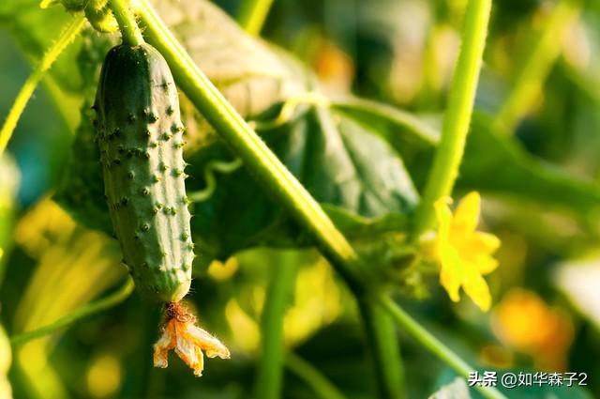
Q1. Work out which of point column 453, row 149 and the cucumber at column 145, row 169 is closer to the camera.
A1. the cucumber at column 145, row 169

Q2. State how much farther from the camera point column 33, row 20 is than point column 161, row 285.
A2. 148 mm

Q3. Say the depth of point column 125, row 97.
A3. 492 mm

Q4. How far from point column 33, row 20 is the cucumber at column 145, row 169?
A4. 174 mm

